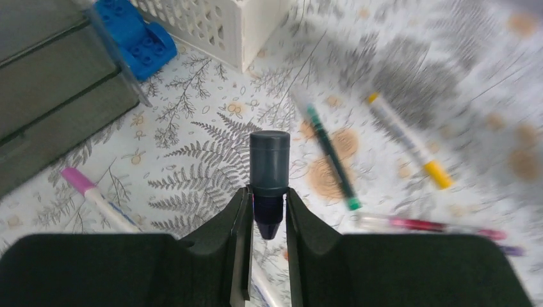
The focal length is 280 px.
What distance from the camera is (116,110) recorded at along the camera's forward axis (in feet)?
0.835

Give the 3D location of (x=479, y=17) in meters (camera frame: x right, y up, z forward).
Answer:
(0.287, 0.193, 0.378)

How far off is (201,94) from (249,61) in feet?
0.213

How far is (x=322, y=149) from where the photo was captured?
284mm

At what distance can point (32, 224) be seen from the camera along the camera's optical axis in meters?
0.231

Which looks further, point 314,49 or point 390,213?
point 314,49

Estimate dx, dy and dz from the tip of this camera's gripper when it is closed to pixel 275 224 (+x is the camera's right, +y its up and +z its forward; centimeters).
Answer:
(0.3, -0.4, -5.8)

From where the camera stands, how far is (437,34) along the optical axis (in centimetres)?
35.9

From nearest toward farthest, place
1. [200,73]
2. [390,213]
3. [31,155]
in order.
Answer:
[31,155]
[390,213]
[200,73]

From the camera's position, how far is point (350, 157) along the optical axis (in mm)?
284

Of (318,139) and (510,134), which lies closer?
(318,139)

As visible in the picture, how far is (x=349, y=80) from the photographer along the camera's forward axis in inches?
12.50

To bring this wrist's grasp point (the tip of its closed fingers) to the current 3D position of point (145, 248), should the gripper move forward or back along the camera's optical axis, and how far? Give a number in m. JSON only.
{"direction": "back", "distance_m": 0.116}

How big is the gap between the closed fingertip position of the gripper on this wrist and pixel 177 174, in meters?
0.139

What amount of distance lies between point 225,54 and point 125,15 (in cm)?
10.4

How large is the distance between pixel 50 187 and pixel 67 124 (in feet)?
0.210

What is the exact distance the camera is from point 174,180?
0.840 feet

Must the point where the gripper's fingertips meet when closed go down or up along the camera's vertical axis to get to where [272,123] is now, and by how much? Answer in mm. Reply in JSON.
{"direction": "up", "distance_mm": 53}

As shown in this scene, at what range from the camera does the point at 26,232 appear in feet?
0.748

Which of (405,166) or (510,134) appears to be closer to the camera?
(405,166)

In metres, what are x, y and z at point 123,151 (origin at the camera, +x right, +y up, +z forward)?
(-0.142, 0.004, 0.261)

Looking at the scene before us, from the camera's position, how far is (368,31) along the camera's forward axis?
34.7cm

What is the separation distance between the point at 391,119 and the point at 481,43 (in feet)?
0.647

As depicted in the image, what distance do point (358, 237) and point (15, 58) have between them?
0.216 m

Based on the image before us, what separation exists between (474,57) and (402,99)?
132 millimetres

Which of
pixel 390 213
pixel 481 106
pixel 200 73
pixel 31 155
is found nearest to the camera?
pixel 31 155

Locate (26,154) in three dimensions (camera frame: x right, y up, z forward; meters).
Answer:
(-0.195, 0.002, 0.216)
